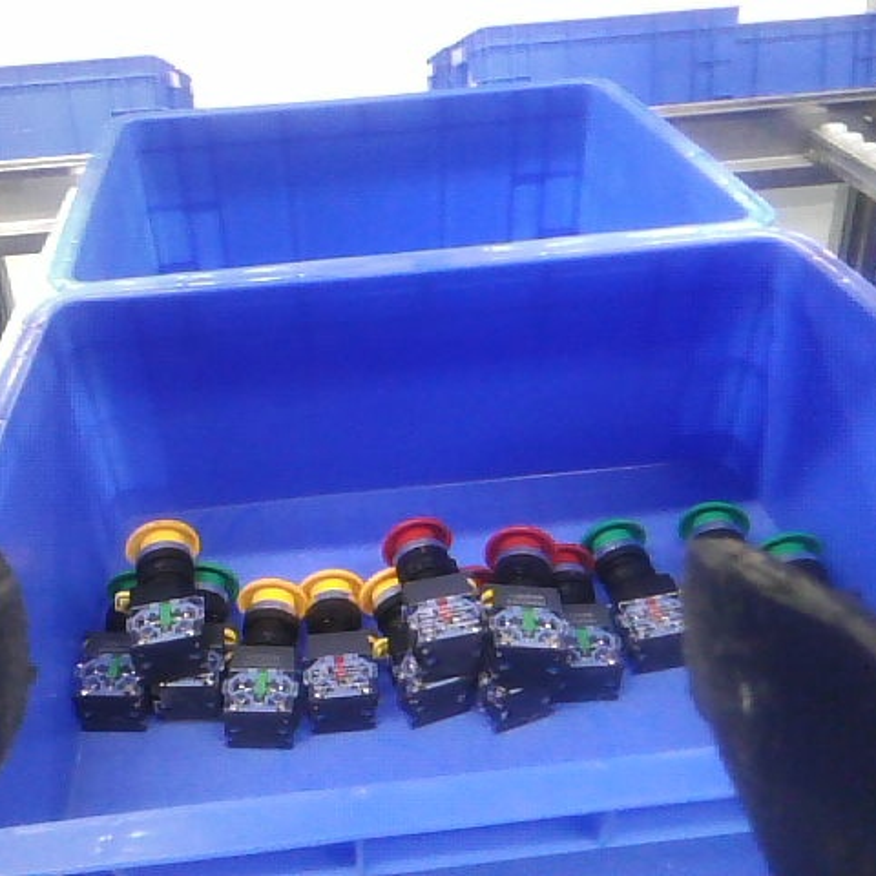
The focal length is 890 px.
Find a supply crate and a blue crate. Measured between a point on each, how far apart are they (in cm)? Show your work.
Supply crate: pixel (484, 165), depth ≈ 79.0 cm
Blue crate: pixel (30, 110), depth ≈ 142.9 cm
Difference in the image plane ≈ 67.4 cm
Depth difference = 142.9 - 79.0 = 63.9 cm
Total distance = √(difference in the image plane² + depth difference²) = √(67.4² + 63.9²) = 92.9 cm
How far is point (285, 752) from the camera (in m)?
0.431
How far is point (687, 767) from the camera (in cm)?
24.3
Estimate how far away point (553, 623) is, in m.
0.416
